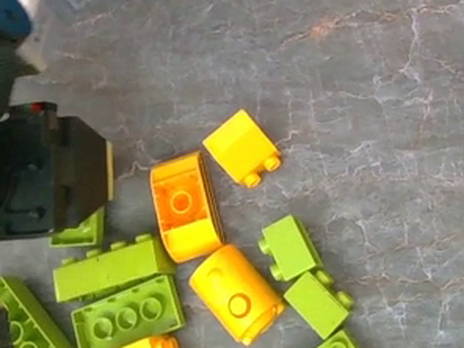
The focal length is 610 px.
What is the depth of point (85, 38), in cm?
44.3
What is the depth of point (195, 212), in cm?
36.9
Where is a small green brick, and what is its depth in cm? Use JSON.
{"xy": [145, 311], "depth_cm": 36.4}
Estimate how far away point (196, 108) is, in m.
0.409
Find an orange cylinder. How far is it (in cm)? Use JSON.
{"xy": [228, 281], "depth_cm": 34.0}
